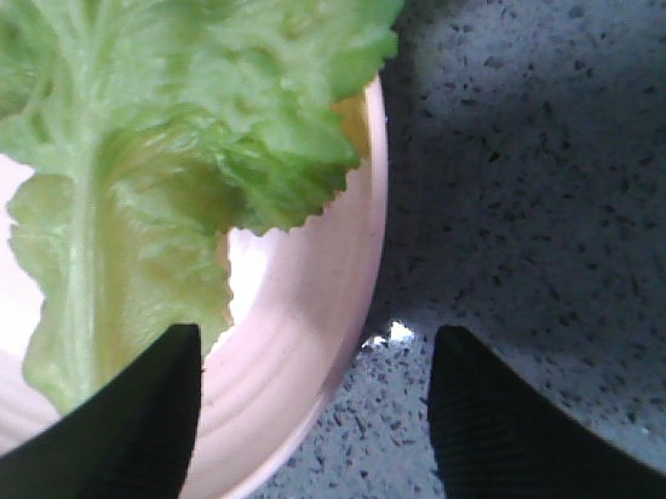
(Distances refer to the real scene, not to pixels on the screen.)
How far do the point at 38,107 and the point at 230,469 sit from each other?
0.326 ft

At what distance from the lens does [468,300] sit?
148 mm

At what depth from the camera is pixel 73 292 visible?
14.0 centimetres

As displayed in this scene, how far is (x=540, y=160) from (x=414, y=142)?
0.03 metres

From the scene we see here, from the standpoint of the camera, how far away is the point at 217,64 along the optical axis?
0.12m

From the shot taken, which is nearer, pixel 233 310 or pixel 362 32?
pixel 362 32

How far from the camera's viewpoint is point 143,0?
0.12 metres

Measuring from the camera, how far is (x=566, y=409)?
146 mm

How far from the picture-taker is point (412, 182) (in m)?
0.15

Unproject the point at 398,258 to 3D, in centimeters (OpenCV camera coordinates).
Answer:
(1.6, 0.2, 15.0)

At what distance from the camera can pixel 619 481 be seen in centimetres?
7.1

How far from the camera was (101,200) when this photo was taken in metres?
0.14

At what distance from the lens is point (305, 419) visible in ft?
0.43

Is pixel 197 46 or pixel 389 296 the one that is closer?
pixel 197 46

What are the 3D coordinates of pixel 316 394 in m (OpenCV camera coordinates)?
(-0.004, 0.031, 0.131)

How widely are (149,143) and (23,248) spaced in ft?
0.17

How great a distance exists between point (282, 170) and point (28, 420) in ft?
0.37

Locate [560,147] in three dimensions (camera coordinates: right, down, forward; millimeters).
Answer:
(51, -23, 135)

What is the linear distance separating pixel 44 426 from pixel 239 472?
0.248 ft

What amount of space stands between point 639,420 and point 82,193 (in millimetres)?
137

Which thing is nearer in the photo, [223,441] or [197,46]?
[197,46]
